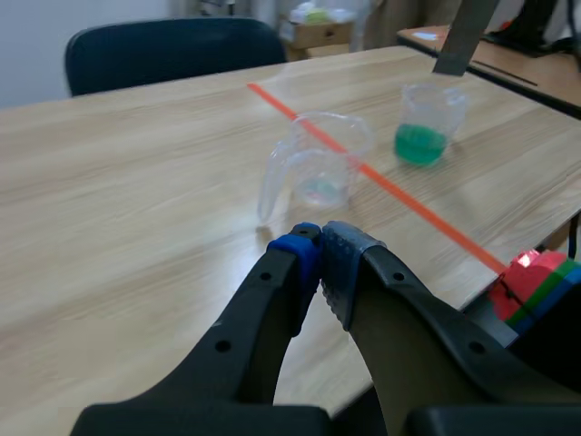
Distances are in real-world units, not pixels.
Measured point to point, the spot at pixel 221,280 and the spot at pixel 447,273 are 234 millimeters apart.
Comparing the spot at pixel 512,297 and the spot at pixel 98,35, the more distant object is the spot at pixel 98,35.
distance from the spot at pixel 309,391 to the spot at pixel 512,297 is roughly 243 millimeters
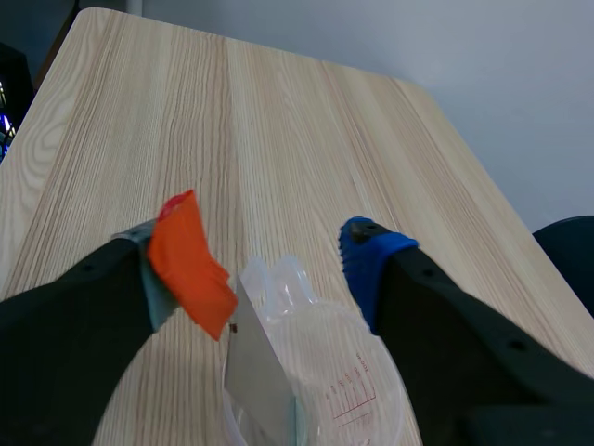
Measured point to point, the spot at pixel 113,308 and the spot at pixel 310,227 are 269 millimeters apart.
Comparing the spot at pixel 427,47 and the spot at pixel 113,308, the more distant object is the spot at pixel 427,47.
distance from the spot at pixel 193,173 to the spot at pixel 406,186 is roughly 260 millimeters
